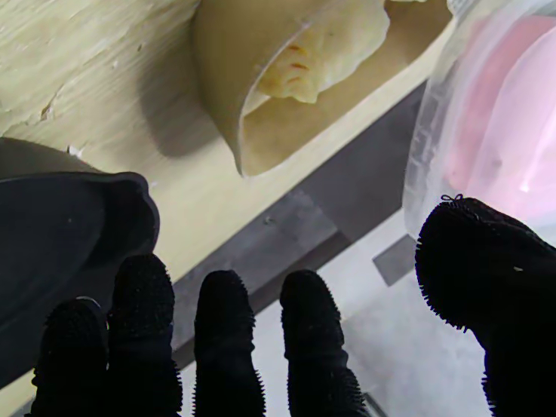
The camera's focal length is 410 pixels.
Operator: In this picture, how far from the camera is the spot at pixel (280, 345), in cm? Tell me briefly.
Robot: The depth is 44.3cm.
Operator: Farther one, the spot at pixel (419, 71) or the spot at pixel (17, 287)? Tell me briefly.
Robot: The farther one is the spot at pixel (419, 71).
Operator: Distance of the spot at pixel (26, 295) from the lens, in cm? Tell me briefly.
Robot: About 25.1cm.
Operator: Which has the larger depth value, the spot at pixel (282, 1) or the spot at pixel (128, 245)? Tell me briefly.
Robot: The spot at pixel (128, 245), it's more distant.
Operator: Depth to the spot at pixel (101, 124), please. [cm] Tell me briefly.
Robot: Around 18.6cm.
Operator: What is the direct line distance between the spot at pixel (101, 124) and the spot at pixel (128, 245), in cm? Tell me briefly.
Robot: I get 9.1cm.
